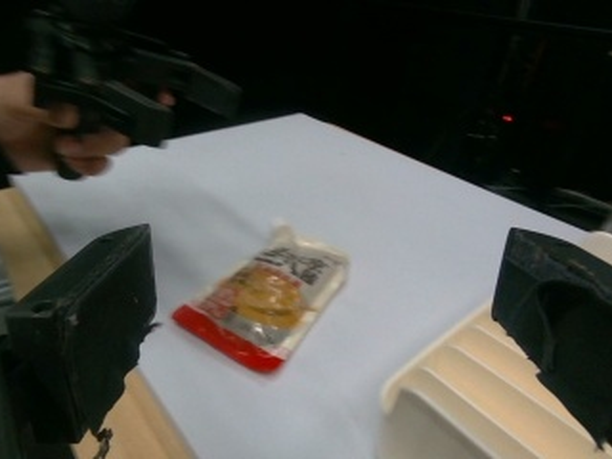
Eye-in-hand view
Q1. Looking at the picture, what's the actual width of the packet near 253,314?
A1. ~8.2 centimeters

